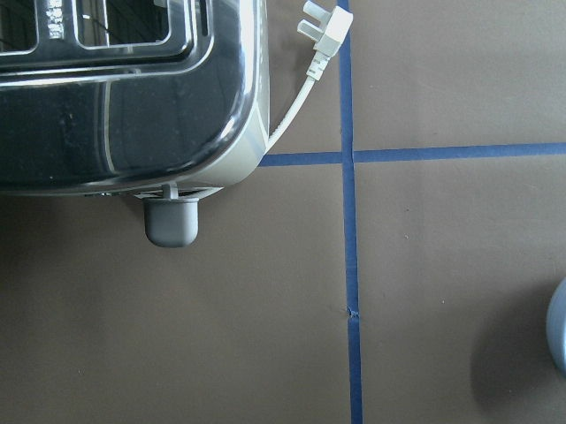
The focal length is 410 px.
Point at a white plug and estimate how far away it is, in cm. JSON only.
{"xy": [329, 35], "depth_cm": 30.6}
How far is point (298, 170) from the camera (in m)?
0.347
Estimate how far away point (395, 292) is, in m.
0.353
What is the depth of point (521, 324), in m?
0.354
